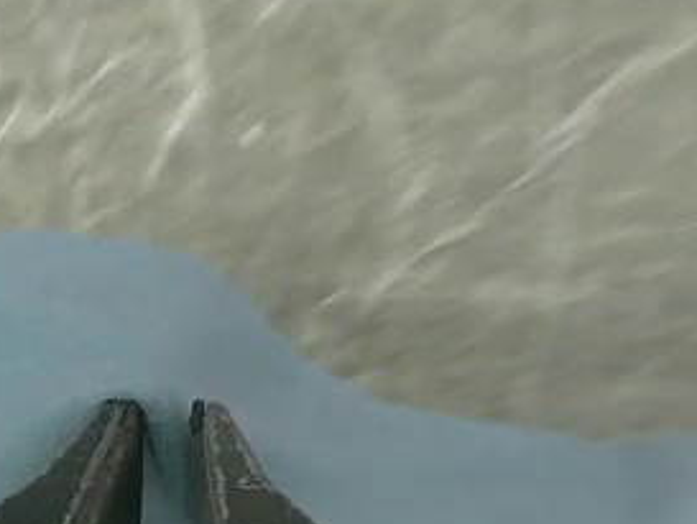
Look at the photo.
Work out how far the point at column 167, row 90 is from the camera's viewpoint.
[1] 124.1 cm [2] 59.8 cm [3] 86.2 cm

2

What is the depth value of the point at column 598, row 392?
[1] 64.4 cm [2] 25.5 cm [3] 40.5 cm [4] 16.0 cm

1

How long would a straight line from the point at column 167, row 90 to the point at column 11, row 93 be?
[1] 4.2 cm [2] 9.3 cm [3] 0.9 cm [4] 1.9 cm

2

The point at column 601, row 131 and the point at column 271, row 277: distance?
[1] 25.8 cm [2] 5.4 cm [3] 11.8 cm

1

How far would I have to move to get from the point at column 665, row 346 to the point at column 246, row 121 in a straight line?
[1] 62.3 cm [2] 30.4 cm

2

